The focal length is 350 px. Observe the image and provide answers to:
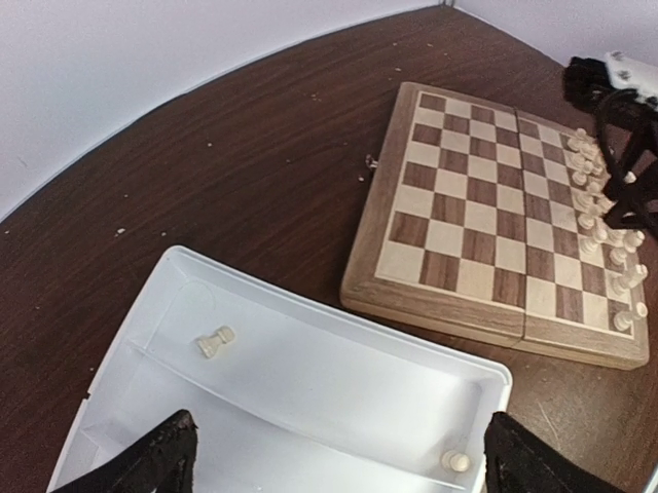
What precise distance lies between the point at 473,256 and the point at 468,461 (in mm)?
155

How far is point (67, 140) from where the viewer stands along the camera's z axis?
0.361 metres

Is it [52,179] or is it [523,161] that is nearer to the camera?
[523,161]

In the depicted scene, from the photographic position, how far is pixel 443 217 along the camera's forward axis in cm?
28.1

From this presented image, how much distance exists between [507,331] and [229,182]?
287 mm

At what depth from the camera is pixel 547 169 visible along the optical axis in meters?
0.312

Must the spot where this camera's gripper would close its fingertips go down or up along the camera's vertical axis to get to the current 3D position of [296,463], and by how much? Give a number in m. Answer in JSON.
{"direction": "down", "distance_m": 0.090}

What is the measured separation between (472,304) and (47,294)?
0.403 m

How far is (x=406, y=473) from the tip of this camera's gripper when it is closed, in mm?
154

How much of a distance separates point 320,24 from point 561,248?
51.8 cm

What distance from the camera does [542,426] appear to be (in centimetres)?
21.7

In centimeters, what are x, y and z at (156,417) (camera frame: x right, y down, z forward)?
(-13.9, 12.3, 22.1)

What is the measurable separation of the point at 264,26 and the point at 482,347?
0.530 m

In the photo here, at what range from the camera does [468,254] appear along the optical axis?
0.263 meters

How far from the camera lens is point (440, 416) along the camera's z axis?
0.224 m

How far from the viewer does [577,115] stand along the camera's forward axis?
0.408 metres

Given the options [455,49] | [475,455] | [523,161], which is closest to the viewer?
[475,455]

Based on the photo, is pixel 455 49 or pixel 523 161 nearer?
pixel 523 161

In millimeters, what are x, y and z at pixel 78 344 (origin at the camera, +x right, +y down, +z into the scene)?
(-237, 80, 249)

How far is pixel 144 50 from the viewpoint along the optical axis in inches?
14.22

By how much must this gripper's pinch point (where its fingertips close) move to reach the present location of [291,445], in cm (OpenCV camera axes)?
(-3.4, 7.8, 12.2)

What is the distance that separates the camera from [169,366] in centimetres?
24.0

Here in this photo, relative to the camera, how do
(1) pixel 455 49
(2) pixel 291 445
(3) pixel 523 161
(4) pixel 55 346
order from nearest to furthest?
(2) pixel 291 445 < (4) pixel 55 346 < (3) pixel 523 161 < (1) pixel 455 49

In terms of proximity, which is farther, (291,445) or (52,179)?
(52,179)

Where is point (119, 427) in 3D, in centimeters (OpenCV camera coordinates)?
(-17.2, 13.5, 21.3)

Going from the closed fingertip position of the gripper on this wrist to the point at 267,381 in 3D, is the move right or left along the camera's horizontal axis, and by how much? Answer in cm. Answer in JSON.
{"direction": "left", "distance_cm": 5.2}

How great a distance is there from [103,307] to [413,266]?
27.7 centimetres
